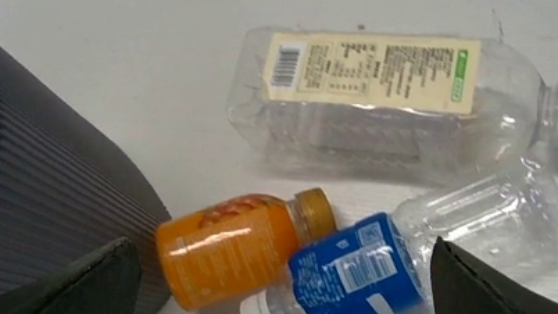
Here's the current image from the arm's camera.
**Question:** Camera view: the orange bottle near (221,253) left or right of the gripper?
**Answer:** left

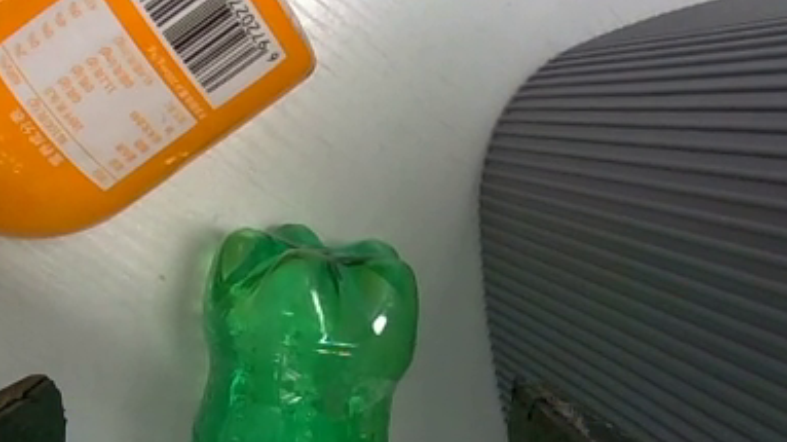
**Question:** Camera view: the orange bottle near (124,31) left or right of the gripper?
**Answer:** left

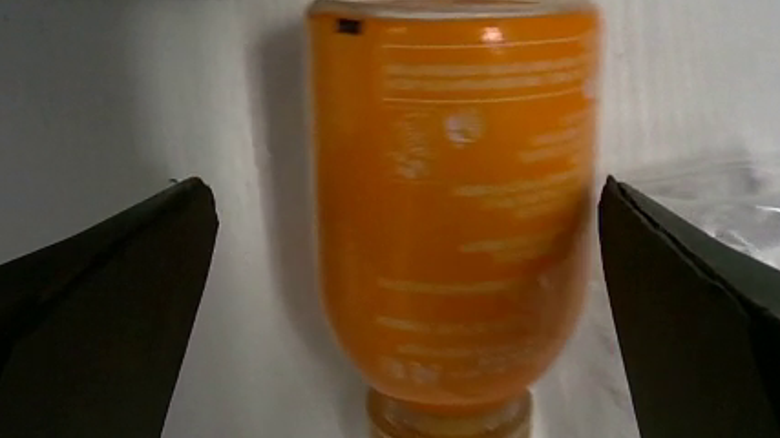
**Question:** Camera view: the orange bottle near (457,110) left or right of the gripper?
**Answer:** right

